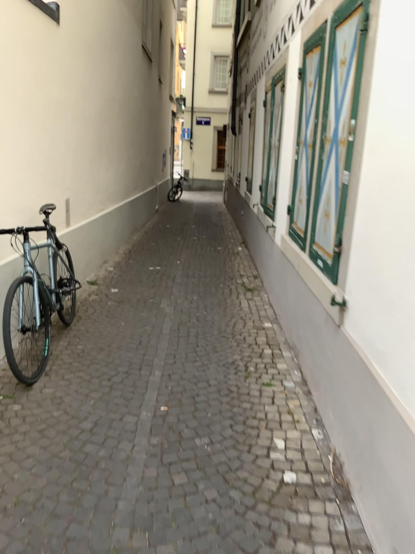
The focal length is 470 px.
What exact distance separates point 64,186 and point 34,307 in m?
1.79

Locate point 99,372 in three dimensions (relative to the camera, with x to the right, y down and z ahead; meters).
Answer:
(-0.75, 0.66, 3.19)

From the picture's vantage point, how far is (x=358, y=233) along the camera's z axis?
2.19 metres

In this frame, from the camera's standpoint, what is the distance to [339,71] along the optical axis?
2611 millimetres

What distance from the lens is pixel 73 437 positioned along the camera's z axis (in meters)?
2.45

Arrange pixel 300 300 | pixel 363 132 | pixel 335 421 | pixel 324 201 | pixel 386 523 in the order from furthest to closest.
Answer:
pixel 300 300 > pixel 324 201 > pixel 335 421 > pixel 363 132 > pixel 386 523

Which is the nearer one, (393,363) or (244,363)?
(393,363)

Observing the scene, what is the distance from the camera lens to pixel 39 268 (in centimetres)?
353

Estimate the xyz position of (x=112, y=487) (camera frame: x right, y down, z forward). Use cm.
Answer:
(-44, 97, 213)

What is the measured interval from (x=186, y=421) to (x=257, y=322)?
5.92 feet

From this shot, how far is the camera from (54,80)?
407cm

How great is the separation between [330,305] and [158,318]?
2.21 meters

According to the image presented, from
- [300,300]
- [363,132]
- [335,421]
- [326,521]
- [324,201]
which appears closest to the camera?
[326,521]

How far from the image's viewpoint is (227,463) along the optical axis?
2.31 meters

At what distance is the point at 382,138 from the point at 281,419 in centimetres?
161

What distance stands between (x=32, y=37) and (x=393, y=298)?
335 cm

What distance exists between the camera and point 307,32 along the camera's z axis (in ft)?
11.2

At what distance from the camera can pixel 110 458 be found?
2.32 metres

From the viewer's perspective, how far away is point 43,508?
197 centimetres

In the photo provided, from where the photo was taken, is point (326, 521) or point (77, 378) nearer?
point (326, 521)

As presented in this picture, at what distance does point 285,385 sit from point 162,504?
1283mm

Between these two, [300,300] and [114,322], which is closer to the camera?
[300,300]

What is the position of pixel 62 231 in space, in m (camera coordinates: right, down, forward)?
(-1.46, -0.44, 4.65)
